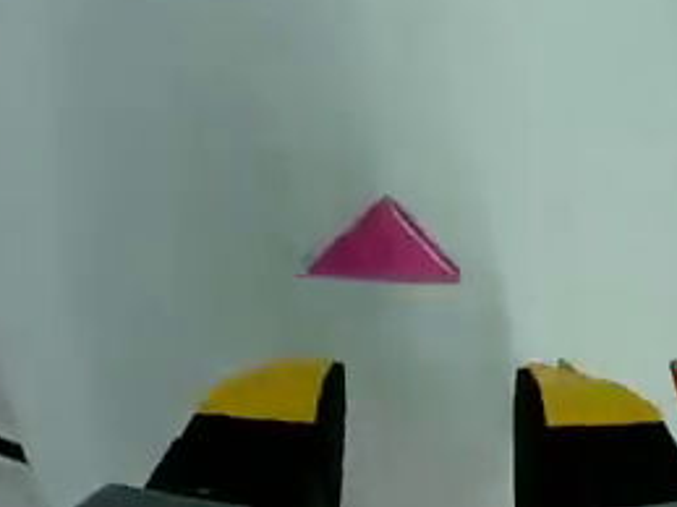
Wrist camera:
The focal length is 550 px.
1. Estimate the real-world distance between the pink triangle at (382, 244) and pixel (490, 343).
3.8 centimetres.
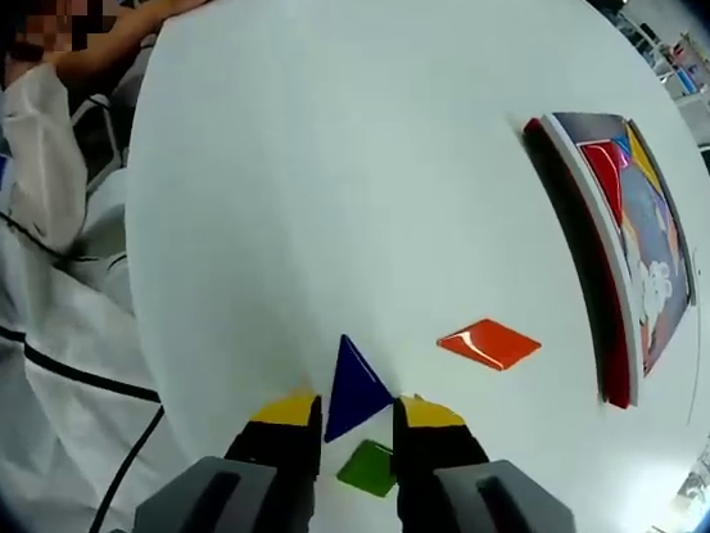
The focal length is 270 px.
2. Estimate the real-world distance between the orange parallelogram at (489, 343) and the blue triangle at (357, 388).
7.1 centimetres.
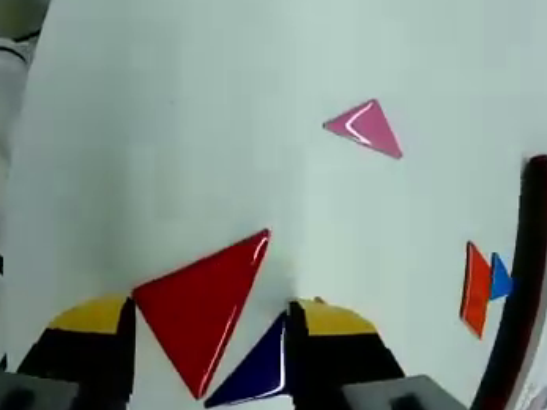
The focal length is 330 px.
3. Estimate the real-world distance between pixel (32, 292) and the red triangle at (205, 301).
7.6 centimetres.
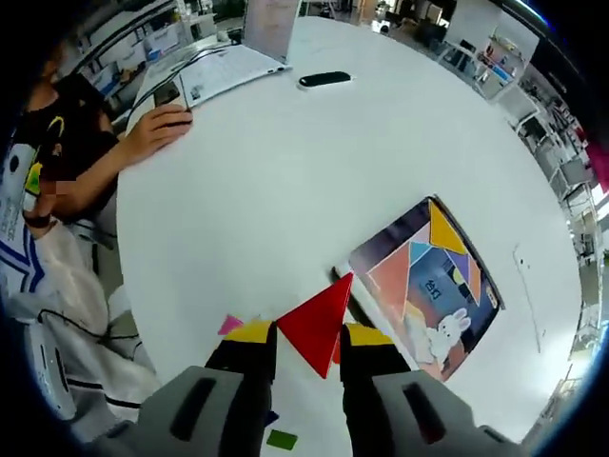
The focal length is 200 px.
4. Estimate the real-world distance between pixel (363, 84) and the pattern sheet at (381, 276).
40.2 centimetres.
